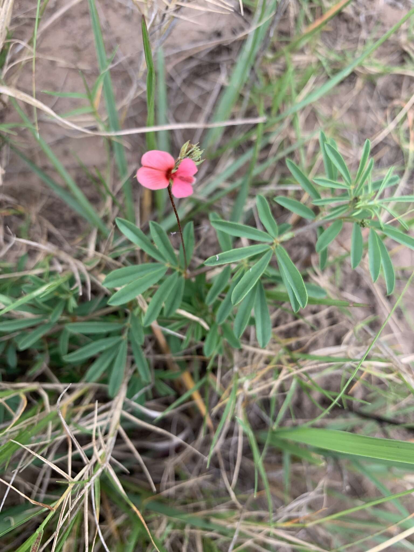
- Can you estimate how wide the green leaflet at (235, 254) actually is? Report lengths in mm. Roughly is fine.
- 4 mm
- What length does the pink flower at (164, 173) have? Report lengths in mm. Roughly is fine.
- 16 mm
- Let me know the length of the green leaflet at (235, 254). Report lengths in mm. Roughly is fine.
- 21 mm
- What depth would a depth sensor at the camera report for the green leaflet at (235, 254)? Report lengths in mm. Roughly is fine.
- 165 mm
